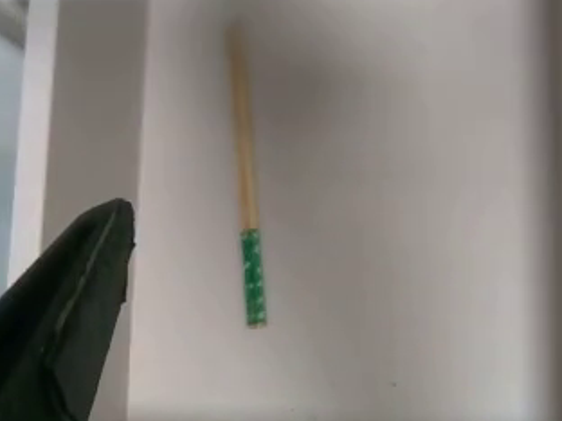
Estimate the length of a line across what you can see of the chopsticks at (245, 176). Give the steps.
True span ≈ 23.8 cm
Endpoints: (234, 24), (257, 327)
Span in the image = sqrt((257 - 234)^2 + (327 - 24)^2) = 304 px
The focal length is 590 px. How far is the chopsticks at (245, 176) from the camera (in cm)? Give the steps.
Distance from the camera = focal length * true span / span in the image = 590 * 23.8 / 304 = 46.2 cm
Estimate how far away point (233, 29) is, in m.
0.47
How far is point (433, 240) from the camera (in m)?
0.44
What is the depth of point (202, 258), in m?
0.45
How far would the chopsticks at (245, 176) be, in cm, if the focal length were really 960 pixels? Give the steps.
Distance from the camera = focal length * true span / span in the image = 960 * 23.8 / 304 = 75.2 cm
